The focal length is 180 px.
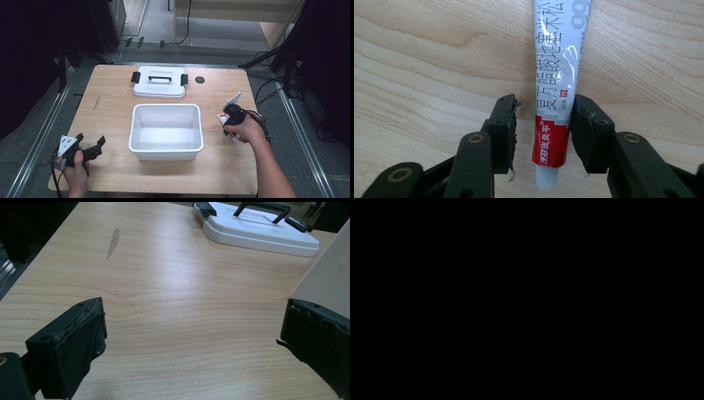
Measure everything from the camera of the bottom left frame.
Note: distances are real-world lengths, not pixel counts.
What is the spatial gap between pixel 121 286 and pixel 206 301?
0.346 ft

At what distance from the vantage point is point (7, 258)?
46.03 inches

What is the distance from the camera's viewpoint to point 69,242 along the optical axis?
0.879ft

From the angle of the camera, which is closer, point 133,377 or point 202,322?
point 133,377

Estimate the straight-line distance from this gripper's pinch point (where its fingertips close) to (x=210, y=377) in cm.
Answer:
7.4

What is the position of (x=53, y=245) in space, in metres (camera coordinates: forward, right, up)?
(0.254, -0.174, 0.080)

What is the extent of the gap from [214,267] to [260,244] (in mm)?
148

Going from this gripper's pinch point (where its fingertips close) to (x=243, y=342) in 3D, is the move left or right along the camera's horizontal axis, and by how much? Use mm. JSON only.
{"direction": "right", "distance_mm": 63}

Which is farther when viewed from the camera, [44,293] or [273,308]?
[273,308]

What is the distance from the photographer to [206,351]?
0.172 metres

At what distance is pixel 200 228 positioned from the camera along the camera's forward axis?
0.411m

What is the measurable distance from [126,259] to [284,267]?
29.5 centimetres

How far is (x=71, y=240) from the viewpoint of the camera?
0.892ft

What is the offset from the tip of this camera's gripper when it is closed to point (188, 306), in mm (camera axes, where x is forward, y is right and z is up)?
(99, 6, 1)

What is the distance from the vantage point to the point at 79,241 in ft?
0.901

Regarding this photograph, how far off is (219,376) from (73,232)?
0.303 meters

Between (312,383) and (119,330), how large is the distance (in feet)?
0.623

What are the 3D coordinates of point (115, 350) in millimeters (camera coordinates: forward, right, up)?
(156, -52, -43)

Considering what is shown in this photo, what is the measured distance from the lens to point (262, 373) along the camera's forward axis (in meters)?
0.166

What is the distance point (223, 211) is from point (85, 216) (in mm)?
294

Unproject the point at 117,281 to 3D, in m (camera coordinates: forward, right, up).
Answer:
(0.224, -0.072, 0.026)

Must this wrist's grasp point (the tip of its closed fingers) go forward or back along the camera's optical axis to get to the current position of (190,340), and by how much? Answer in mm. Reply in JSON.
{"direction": "forward", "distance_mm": 65}

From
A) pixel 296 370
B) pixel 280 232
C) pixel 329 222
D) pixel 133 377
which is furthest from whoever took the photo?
pixel 329 222

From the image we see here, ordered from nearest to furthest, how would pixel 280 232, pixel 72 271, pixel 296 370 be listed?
pixel 296 370 → pixel 72 271 → pixel 280 232

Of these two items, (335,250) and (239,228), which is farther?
(239,228)

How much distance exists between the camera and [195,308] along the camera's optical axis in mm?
213

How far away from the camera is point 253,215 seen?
1.443ft
